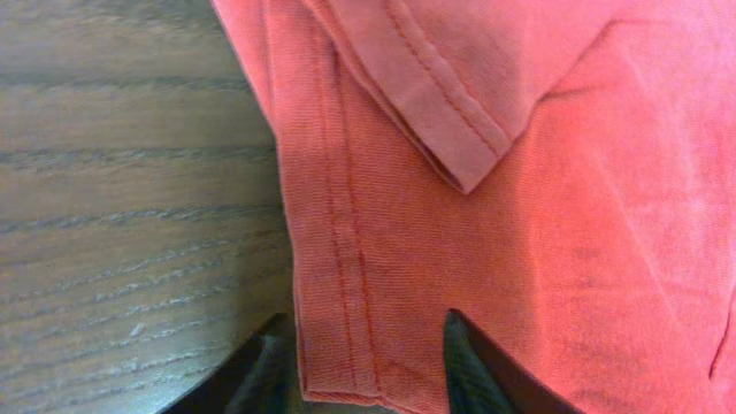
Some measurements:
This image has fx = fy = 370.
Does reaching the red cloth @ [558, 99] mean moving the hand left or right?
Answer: Confirmed: right.
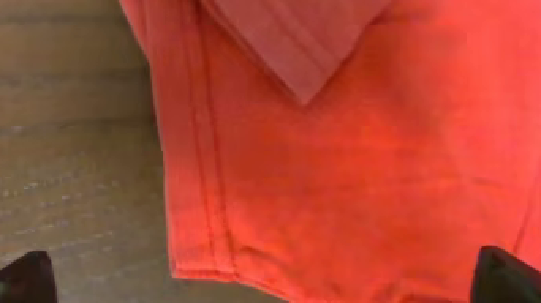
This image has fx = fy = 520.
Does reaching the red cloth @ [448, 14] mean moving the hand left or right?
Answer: Confirmed: right.
